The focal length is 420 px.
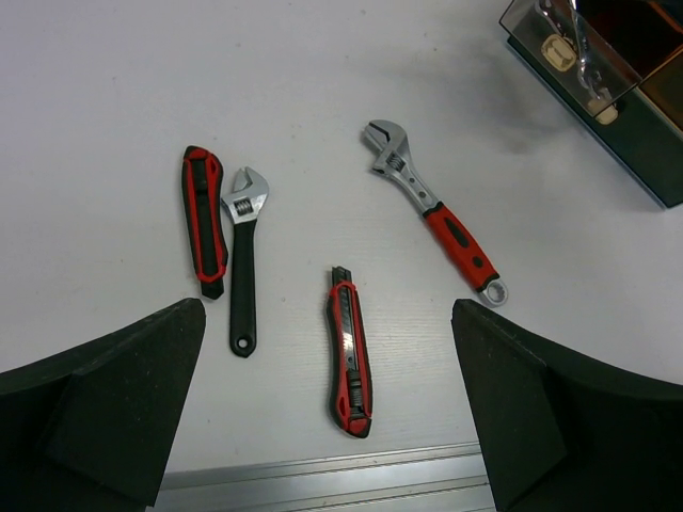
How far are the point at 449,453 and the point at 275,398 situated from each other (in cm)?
17.6

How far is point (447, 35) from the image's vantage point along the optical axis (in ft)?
1.853

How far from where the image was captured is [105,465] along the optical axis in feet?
0.295

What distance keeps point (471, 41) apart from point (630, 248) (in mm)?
347

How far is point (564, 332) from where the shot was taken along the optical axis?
46.6 cm

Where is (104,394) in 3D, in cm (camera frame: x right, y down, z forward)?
(-5.2, 2.9, 8.9)

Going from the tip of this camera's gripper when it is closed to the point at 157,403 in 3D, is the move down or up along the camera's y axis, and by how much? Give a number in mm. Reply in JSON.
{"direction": "down", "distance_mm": 23}

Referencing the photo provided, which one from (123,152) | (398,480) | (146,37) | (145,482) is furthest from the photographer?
(146,37)

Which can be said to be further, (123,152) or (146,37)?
(146,37)

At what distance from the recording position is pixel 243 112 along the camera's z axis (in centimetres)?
45.6

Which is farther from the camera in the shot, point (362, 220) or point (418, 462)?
point (362, 220)

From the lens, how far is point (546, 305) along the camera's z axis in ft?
1.545

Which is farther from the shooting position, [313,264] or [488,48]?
[488,48]

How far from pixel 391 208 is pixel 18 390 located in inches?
16.36

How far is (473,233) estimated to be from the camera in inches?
18.80

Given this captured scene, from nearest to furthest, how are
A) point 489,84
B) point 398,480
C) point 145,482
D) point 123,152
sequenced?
point 145,482 < point 398,480 < point 123,152 < point 489,84

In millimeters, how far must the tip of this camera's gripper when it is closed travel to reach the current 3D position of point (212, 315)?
266

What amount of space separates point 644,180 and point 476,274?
0.314 meters

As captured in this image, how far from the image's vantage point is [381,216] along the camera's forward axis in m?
0.457

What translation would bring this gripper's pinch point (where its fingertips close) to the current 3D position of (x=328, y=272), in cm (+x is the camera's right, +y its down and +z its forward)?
(-1.1, -0.5, 27.5)

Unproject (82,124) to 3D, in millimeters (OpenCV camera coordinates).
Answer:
(-261, -137, 412)

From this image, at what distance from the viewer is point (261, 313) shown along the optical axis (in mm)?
397

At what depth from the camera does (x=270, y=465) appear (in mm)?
361

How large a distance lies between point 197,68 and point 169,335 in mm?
428

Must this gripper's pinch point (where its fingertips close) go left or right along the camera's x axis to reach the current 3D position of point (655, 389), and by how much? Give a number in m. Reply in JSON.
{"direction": "right", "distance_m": 0.057}

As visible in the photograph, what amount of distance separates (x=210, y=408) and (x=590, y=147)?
569 millimetres

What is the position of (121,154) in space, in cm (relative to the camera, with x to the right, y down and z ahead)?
(-22.2, -10.7, 41.1)
